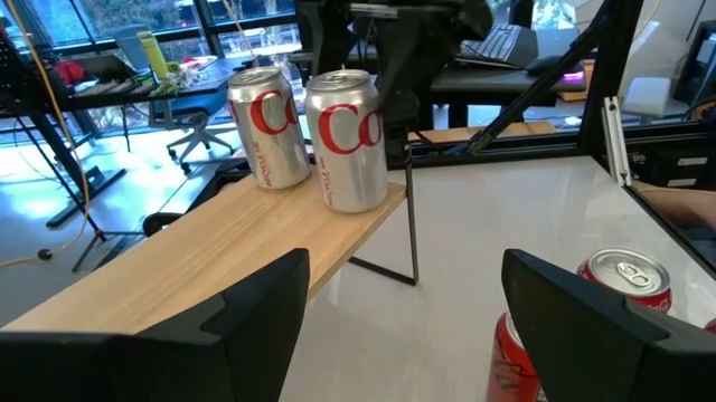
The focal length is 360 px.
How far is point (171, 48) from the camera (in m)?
3.239
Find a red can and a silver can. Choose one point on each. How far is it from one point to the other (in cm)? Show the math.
Red can: pixel (618, 268), depth ≈ 29.1 cm
Silver can: pixel (341, 96), depth ≈ 29.5 cm
Gap in the image plane ≈ 26.5 cm
Depth gap = 29.5 − 29.1 = 0.4 cm
Distance = √(gap in the image plane² + depth gap²) = √(26.5² + 0.4²) = 26.5 cm
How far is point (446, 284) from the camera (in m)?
0.460
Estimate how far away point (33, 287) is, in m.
1.867
